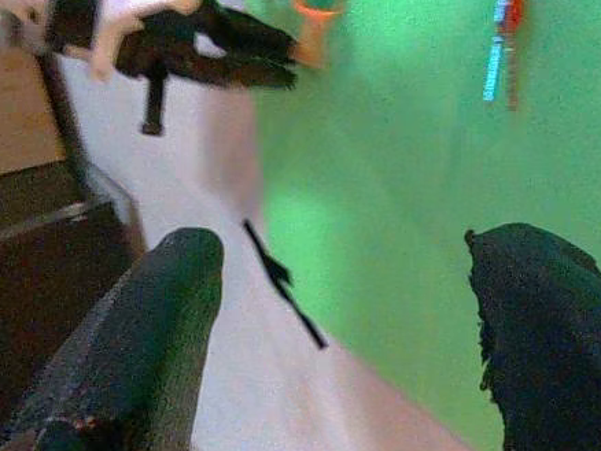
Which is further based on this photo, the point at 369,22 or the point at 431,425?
the point at 431,425

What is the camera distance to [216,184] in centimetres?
46.5

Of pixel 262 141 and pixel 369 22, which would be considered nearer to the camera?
pixel 369 22

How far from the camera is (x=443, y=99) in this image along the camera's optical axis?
23.4 cm

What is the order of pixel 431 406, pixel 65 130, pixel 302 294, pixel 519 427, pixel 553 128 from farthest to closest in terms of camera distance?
pixel 65 130 > pixel 302 294 > pixel 431 406 > pixel 553 128 > pixel 519 427

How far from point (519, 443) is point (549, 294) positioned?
0.024 m

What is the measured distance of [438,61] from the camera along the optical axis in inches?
8.95

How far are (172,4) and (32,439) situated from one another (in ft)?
0.640

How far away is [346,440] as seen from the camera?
458 mm

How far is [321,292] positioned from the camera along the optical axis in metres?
0.391

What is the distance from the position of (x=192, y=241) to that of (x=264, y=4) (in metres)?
0.248

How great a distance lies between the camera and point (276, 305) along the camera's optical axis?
1.517 ft

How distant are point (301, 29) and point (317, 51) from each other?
0.016m

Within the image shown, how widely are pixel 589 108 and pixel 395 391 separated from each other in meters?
0.233

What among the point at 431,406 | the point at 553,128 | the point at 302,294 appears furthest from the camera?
the point at 302,294

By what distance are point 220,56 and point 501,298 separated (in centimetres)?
22.4

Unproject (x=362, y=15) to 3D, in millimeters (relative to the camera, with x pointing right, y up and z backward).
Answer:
(29, 97, -251)

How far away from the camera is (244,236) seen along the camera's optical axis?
1.508 ft

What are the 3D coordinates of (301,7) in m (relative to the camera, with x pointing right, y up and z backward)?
(0.000, 0.113, -0.282)

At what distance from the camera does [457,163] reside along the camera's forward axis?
24.2cm

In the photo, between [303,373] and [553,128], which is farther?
[303,373]

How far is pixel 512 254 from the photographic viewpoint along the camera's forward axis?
8.6cm

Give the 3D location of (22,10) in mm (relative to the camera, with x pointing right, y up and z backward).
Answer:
(-129, 100, -253)
